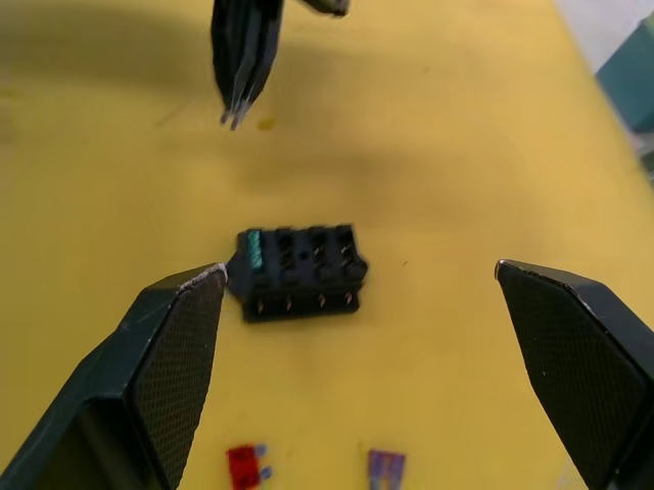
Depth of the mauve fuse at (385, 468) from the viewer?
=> 7.6 inches
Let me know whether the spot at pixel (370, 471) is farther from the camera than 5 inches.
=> Yes
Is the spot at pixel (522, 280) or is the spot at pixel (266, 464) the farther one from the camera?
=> The spot at pixel (266, 464)
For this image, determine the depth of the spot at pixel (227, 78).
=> 8.5 inches
